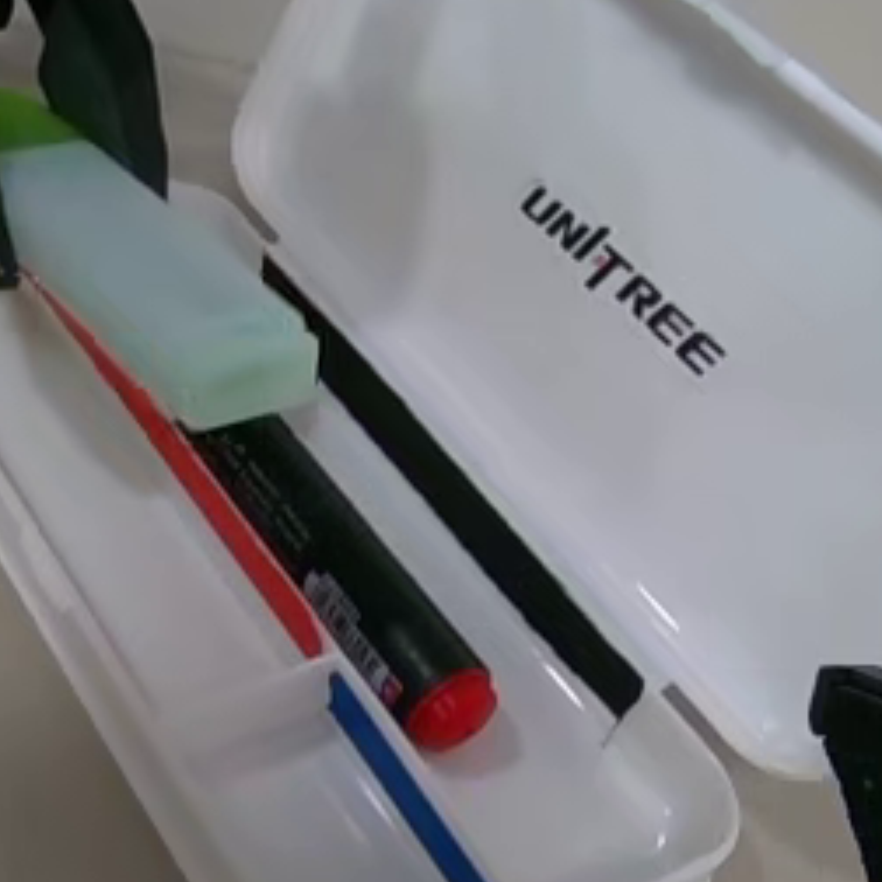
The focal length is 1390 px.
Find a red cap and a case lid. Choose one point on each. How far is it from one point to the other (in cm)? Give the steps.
Red cap: pixel (453, 715), depth ≈ 24.2 cm
Case lid: pixel (796, 411), depth ≈ 23.1 cm
Gap across the image ≈ 7.6 cm
Depth gap = 24.2 - 23.1 = 1.1 cm
Distance = √(gap across the image² + depth gap²) = √(7.6² + 1.1²) = 7.7 cm
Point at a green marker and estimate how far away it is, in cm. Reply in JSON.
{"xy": [166, 295], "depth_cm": 21.7}
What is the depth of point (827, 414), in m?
0.227
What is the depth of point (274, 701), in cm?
24.1
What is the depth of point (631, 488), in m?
0.258
